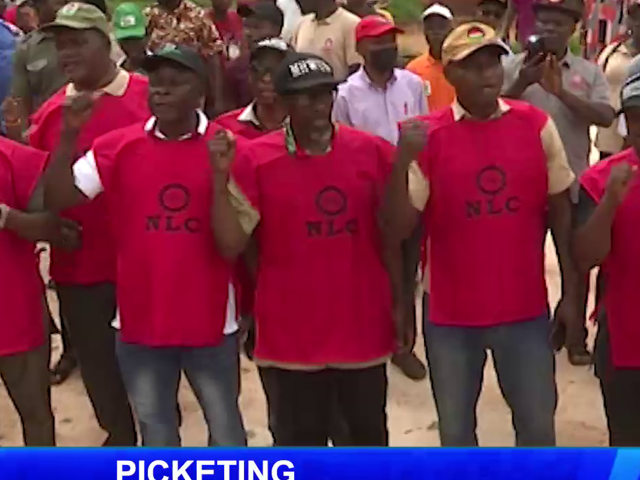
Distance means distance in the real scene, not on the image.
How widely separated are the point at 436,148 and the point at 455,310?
22.1 inches

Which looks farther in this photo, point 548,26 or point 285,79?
point 548,26

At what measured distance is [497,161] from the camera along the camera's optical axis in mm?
3256

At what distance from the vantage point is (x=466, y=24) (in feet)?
11.2

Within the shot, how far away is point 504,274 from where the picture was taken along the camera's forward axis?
332 centimetres

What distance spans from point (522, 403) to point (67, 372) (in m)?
2.66

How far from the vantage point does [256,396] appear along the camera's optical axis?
16.2 ft

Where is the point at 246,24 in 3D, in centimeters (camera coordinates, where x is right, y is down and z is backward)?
(-42, -123, -568)

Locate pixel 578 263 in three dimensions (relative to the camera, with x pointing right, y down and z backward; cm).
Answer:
(87, 8, -330)

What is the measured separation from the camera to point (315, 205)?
3212 mm

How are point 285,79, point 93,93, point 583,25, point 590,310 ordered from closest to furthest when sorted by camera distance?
point 285,79 → point 93,93 → point 590,310 → point 583,25

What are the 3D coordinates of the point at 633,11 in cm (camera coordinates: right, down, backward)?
(175, -127, -541)

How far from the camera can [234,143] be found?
123 inches

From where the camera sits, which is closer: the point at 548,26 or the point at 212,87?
the point at 548,26

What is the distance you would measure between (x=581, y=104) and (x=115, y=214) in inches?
81.2

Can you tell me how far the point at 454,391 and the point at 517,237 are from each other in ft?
2.03

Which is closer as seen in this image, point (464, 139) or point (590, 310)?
point (464, 139)

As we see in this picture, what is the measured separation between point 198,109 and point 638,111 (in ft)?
4.75

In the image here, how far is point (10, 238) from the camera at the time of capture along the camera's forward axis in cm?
349

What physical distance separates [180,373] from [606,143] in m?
2.67

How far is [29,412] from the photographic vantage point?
3.78 meters

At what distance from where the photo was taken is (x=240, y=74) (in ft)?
19.6

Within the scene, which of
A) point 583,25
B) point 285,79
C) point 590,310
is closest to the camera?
point 285,79
